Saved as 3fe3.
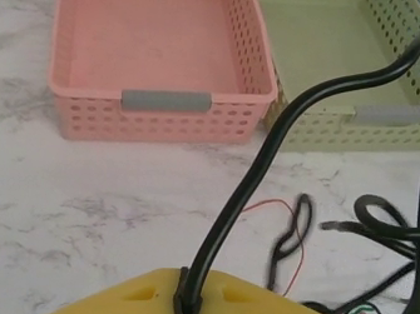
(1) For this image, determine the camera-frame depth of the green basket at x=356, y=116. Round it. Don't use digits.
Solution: forty-seven centimetres
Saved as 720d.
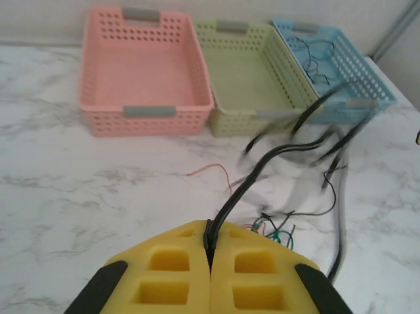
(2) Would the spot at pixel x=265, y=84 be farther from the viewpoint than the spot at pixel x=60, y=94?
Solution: yes
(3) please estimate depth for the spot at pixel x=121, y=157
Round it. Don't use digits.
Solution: forty-three centimetres
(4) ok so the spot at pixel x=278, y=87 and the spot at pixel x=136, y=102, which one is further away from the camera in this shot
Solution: the spot at pixel x=278, y=87
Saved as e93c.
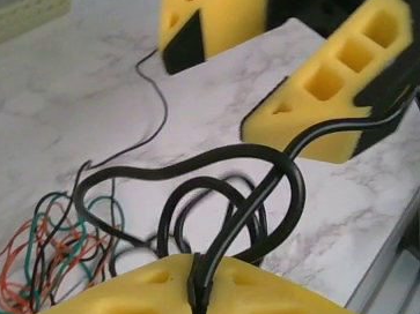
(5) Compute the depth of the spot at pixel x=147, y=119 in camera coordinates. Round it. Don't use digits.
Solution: forty-six centimetres
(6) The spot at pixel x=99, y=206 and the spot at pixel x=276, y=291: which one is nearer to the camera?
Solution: the spot at pixel x=276, y=291
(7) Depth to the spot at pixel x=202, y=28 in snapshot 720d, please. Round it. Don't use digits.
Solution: fifty-nine centimetres
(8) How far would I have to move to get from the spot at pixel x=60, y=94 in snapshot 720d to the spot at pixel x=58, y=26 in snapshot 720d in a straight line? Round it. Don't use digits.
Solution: nineteen centimetres
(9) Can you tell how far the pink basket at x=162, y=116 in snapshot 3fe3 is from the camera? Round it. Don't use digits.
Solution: forty-six centimetres
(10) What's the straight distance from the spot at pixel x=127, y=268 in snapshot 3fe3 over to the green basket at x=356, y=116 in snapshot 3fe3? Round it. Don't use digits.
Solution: twenty-five centimetres
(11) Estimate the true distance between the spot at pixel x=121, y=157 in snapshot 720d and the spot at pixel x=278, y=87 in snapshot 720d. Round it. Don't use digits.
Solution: thirty-nine centimetres
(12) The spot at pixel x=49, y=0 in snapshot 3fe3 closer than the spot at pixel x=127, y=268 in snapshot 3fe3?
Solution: no
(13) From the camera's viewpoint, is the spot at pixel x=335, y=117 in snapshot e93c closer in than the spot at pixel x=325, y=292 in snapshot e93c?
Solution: yes
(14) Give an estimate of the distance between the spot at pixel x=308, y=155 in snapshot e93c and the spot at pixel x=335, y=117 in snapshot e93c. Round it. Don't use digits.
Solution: two centimetres
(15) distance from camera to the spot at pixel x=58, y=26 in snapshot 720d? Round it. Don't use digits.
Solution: fifty-five centimetres
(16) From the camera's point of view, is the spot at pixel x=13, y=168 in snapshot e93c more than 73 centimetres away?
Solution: no
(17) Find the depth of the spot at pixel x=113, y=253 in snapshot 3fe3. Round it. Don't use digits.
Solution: forty-two centimetres
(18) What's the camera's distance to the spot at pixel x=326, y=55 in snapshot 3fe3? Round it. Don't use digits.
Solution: sixty-three centimetres
